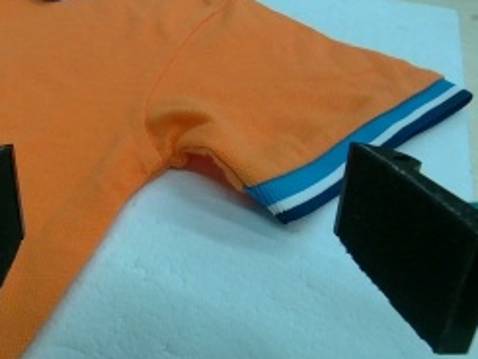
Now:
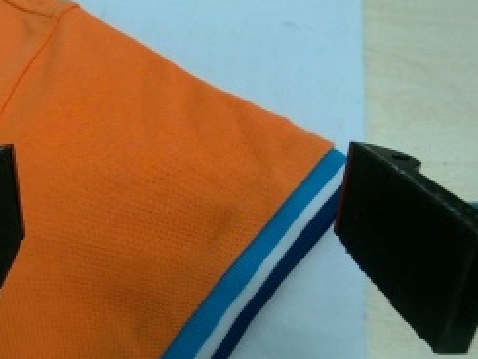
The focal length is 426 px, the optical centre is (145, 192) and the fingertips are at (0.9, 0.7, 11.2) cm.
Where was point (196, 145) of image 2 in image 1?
[337, 68]
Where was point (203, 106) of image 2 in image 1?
[342, 51]
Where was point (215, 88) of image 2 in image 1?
[350, 45]
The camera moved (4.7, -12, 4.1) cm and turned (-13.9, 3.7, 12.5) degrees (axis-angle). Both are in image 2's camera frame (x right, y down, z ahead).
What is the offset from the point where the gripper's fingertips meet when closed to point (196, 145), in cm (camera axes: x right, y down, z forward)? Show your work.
In image 1: (337, 68)
Lens distortion: small
Corrected for the turn = (337, 68) rotated by (13.9, -3.7, -12.5) degrees = (280, -91)
Shift in y = -91 - 145 = -236 px
Pixels from centre = -91 - 192 = -283 px
Depth = (focal length × move down - pixels from centre × move ahead) / shift = (426 × (-12) - (-283) × 4.1) / (-236) = (-5112 - (-1160.3)) / (-236) = -3951.7 / (-236) = 16.7 cm
Right of the camera = (x - centre x) × depth / focal length = (196 - 145) × 16.7 / 426 = 2.0 cm
Down from the camera = (y - centre y) × depth / focal length = (145 - 192) × 16.7 / 426 = -1.8 cm
Offset = (right, down, depth) - fingertips = (2.0, -1.8, 16.7) - (0.9, 0.7, 11.2) = (1.1, -2.5, 5.5) cm
Between the fingers? no
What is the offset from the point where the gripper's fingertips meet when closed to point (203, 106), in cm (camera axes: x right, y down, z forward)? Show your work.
In image 1: (342, 51)
Lens distortion: small
Corrected for the turn = (342, 51) rotated by (13.9, -3.7, -12.5) degrees = (283, -113)
Shift in y = -113 - 106 = -219 px
Pixels from centre = -113 - 192 = -305 px
Depth = (focal length × move down - pixels from centre × move ahead) / shift = (426 × (-12) - (-305) × 4.1) / (-219) = (-5112 - (-1250.5)) / (-219) = -3861.5 / (-219) = 17.6 cm
Right of the camera = (x - centre x) × depth / focal length = (203 - 145) × 17.6 / 426 = 2.4 cm
Down from the camera = (y - centre y) × depth / focal length = (106 - 192) × 17.6 / 426 = -3.6 cm
Offset = (right, down, depth) - fingertips = (2.4, -3.6, 17.6) - (0.9, 0.7, 11.2) = (1.5, -4.3, 6.4) cm
Between the fingers? no
